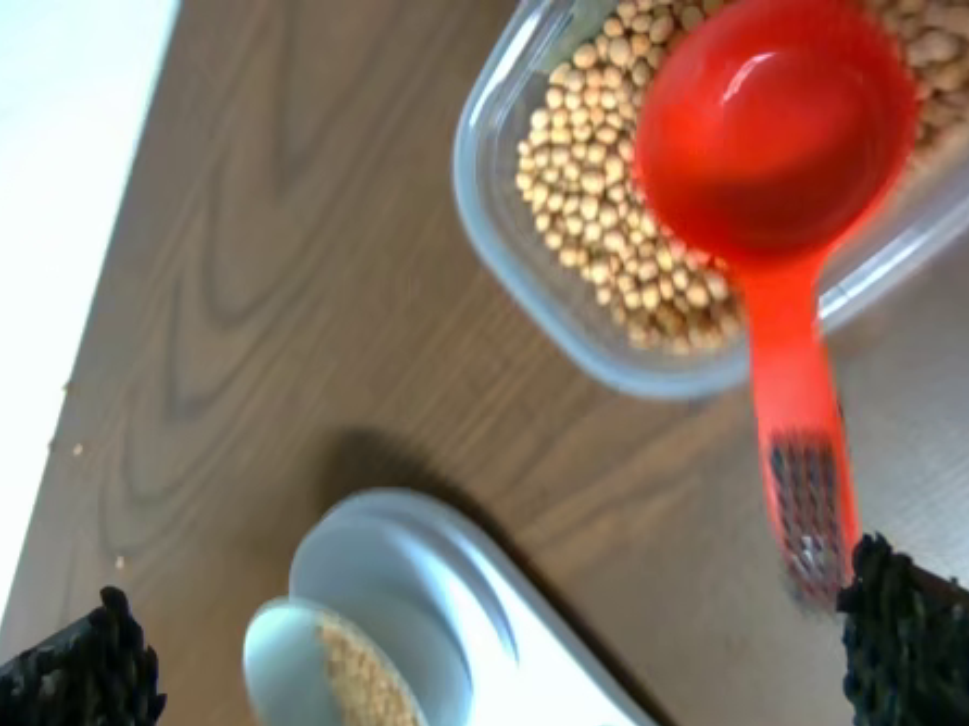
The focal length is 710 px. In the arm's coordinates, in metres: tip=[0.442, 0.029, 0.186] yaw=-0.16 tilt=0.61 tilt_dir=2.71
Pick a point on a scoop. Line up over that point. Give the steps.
Scoop: pixel (776, 116)
Going straight down, the gripper lands at: (782, 363)
Error right in the image ~ 0.003 m
Error up in the image ~ 0.077 m
Image right, in the arm's axes = (cos(yaw), sin(yaw)) = (cos(-0.16), sin(-0.16)) = (0.987, -0.159)
Image up, in the arm's axes = (-sin(yaw), cos(yaw)) = (0.159, 0.987)
Move = error right * image right + error up * image up = 0.003 * (0.987, -0.159) + 0.077 * (0.159, 0.987) = (0.015, 0.076) m
Target = tip + move = (0.442, 0.029) + (0.015, 0.076) = (0.457, 0.105) m
Distance to move = sqrt(0.015**2 + 0.076**2) = 0.077 m
Lined up to begin with (within 0.02 m)? 0.077 >= 0.02, so no
